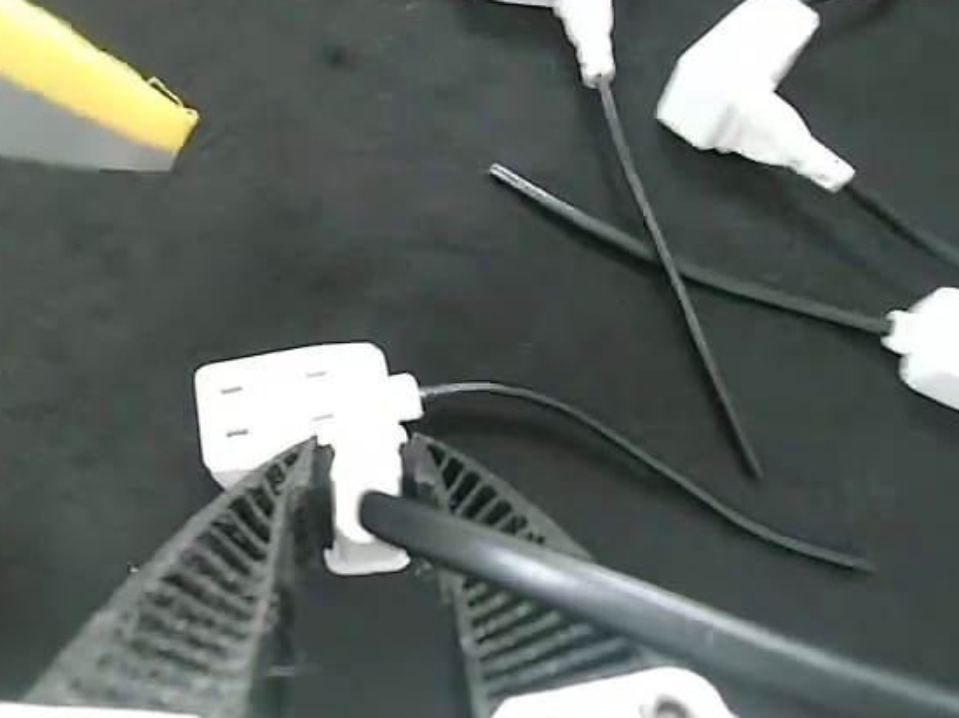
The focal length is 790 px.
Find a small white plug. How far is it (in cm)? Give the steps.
Location: (719, 103)
Opposite edges: (750, 157), (800, 2)
Size in the image = √((800 − 750)² + (157 − 2)²) = 163 px
Physical size ≈ 5.3 cm
Depth = focal length × physical size ÷ size in the image = 790 × 5.3 ÷ 163 = 25.7 cm
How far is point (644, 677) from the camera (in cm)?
8.2
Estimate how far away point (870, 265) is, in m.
0.249
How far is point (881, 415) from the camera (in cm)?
23.1
